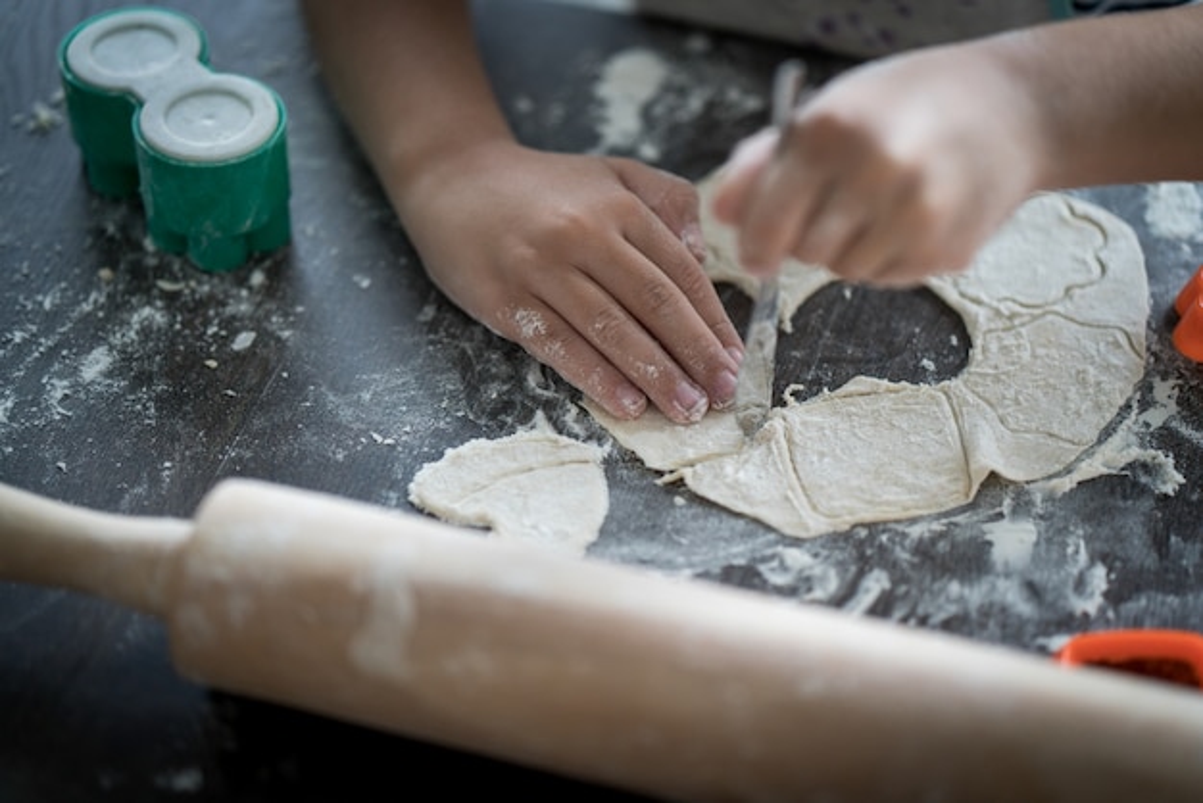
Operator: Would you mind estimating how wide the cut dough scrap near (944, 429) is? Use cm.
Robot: 16cm
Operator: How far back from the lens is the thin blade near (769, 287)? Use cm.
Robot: 81cm
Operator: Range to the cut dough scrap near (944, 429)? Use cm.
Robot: 81cm
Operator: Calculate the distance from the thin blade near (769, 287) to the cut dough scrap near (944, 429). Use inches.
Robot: 3in
